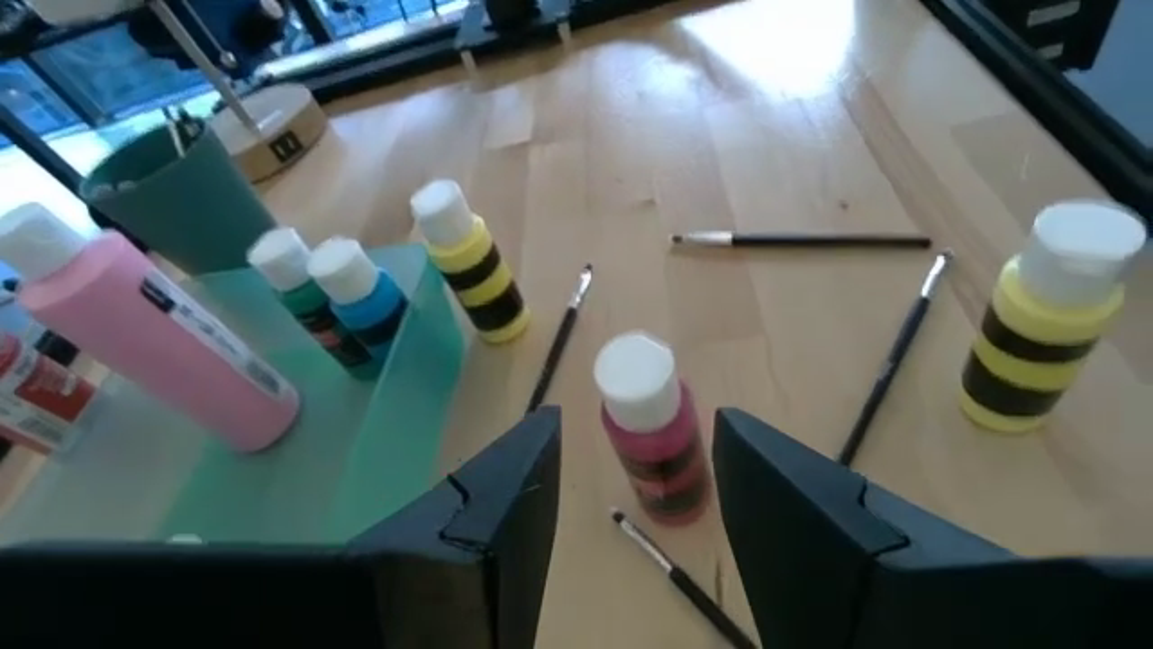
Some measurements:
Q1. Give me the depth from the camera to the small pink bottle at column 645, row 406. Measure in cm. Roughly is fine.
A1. 19 centimeters

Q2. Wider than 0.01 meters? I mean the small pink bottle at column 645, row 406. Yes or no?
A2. Yes

